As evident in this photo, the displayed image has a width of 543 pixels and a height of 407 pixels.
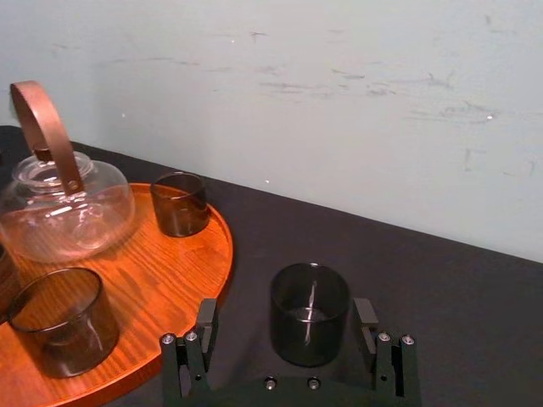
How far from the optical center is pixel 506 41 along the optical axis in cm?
31.1

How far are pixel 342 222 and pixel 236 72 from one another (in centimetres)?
25.3

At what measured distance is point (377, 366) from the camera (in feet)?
0.472

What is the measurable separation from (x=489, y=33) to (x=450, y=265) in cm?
24.1

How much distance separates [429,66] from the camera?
34.9 centimetres

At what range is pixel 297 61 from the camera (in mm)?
413

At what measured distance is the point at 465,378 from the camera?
0.266 metres

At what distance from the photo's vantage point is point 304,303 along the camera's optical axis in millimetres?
318

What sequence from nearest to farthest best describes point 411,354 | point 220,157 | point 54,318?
point 411,354 → point 54,318 → point 220,157

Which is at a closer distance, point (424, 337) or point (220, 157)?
point (424, 337)

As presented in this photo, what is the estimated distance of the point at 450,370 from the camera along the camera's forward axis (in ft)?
0.890

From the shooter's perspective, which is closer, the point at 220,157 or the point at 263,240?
the point at 263,240

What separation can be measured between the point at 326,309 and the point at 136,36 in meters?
0.487

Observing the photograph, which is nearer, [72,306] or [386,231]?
[72,306]

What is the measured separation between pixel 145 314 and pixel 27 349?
0.094m

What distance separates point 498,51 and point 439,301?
250 millimetres

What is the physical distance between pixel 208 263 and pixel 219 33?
0.304 m

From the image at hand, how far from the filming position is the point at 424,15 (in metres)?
0.330

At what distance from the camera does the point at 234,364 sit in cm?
27.8

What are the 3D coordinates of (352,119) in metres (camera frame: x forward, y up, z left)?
(0.415, 0.110, -0.099)

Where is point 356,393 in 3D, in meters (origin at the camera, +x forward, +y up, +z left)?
(0.121, -0.068, -0.031)

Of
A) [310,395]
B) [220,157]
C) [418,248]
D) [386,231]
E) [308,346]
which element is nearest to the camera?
[310,395]

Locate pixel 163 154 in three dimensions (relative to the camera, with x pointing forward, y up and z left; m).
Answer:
(0.607, 0.098, 0.200)
